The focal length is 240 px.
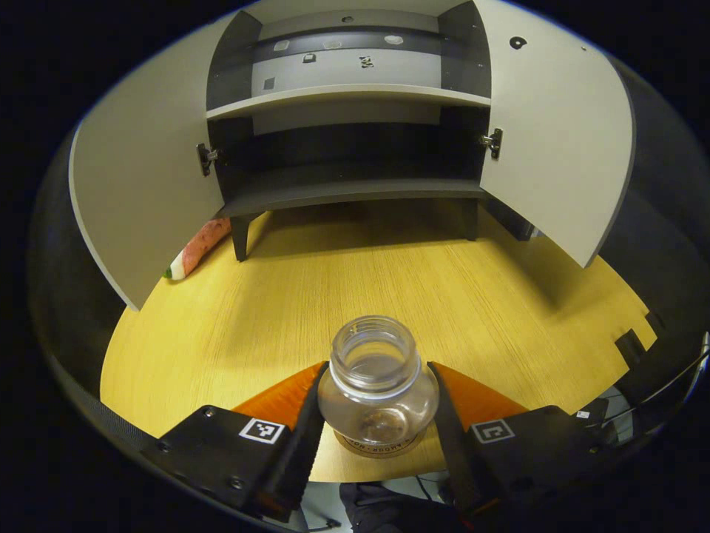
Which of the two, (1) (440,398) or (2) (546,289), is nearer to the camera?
(1) (440,398)

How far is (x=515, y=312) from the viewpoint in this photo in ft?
0.84

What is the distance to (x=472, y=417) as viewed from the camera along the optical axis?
0.07m

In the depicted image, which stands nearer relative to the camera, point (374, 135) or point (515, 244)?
point (515, 244)

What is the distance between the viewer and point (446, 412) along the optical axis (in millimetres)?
87

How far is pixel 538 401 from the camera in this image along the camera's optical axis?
0.15 meters

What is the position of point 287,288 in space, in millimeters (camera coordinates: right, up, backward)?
(-100, -36, -337)

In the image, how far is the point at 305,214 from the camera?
505mm

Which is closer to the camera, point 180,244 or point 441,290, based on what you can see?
point 180,244

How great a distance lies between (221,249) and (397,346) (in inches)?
18.16

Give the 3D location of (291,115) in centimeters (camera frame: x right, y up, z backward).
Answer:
(-16.3, 40.8, -44.4)

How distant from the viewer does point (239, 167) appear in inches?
15.73

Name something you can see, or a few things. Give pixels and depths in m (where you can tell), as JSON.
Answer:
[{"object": "round brown coaster", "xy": [379, 449]}, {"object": "cabinet", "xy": [350, 92], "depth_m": 0.254}, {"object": "wooden table", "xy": [424, 296], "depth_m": 0.299}]

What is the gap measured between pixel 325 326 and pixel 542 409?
0.814 feet

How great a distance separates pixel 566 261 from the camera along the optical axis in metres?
0.31

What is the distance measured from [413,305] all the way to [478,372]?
0.413 ft

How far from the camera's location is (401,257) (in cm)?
36.4

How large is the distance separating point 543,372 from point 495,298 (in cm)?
13.6
